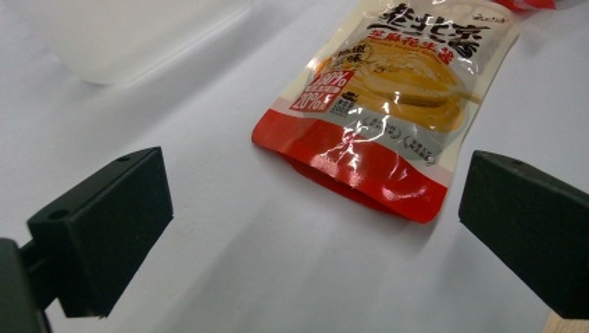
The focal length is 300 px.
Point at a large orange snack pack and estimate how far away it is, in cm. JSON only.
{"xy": [367, 121], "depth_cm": 13.0}
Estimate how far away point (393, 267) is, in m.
0.12
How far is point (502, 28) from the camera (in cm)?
17.2
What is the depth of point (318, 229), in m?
0.13
